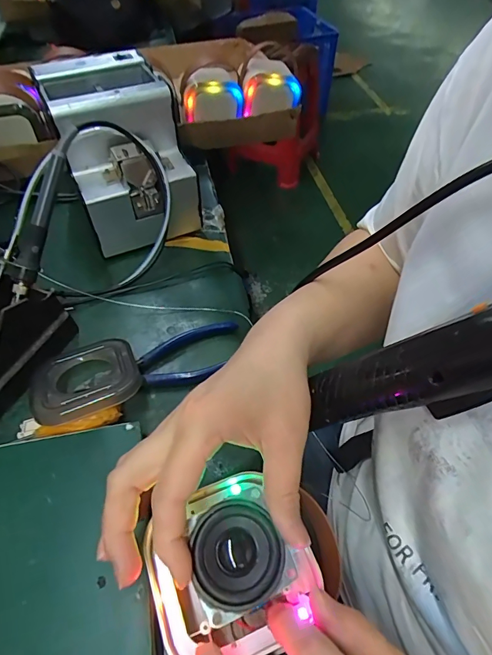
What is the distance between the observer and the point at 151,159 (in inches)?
16.36

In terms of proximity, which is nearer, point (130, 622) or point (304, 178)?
point (130, 622)

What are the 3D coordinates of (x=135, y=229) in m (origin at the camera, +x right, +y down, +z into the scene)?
(-0.124, -0.109, 0.454)

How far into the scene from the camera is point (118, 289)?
0.434m

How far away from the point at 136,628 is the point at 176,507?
0.318 feet

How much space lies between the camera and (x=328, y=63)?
2039 millimetres

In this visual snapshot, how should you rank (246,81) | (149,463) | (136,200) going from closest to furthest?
1. (149,463)
2. (136,200)
3. (246,81)

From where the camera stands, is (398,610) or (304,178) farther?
(304,178)

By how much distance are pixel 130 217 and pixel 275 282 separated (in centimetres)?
103.0

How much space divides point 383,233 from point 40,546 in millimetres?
302

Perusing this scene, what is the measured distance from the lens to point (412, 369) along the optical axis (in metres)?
0.213

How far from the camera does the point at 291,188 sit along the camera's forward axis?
1734 mm

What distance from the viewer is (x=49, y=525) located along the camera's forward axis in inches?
10.84

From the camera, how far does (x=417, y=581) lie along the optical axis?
25.6cm

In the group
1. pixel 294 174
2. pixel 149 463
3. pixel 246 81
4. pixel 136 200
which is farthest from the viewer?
pixel 294 174

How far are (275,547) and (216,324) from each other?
0.219 m

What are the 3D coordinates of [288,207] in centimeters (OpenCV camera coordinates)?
(17.6, -50.1, 168.8)

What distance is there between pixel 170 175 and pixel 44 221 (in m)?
0.143

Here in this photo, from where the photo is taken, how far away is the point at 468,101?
0.226 meters

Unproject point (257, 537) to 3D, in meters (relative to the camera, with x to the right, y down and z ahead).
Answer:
(0.006, 0.114, 0.219)

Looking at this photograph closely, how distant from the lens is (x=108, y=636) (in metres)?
0.231

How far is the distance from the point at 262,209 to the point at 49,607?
1.527 m

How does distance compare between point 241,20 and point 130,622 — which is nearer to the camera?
point 130,622
